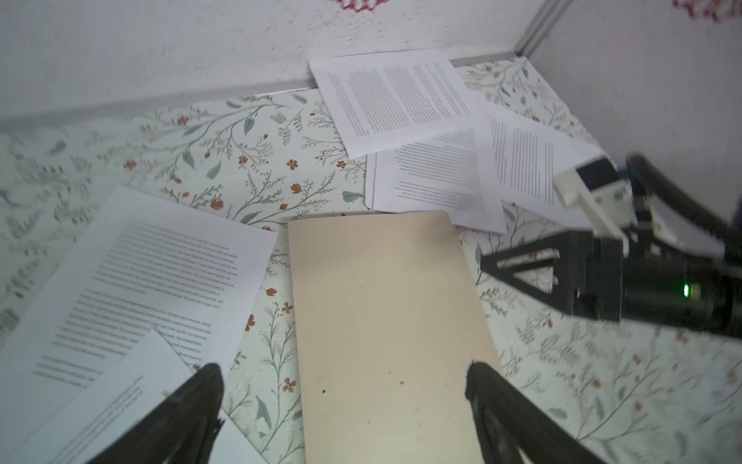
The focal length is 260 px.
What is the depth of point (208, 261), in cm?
31.3
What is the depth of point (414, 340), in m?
0.31
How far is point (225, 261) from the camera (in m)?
0.32
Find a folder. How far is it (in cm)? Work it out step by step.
Pixel: (385, 321)
Endpoints: (297, 348), (491, 334)
Apparent size = √((491 - 297)² + (348 - 334)²) = 195 px
Actual size ≈ 24.3 cm
Distance = focal length · actual size / apparent size = 260 · 24.3 / 195 = 32.4 cm
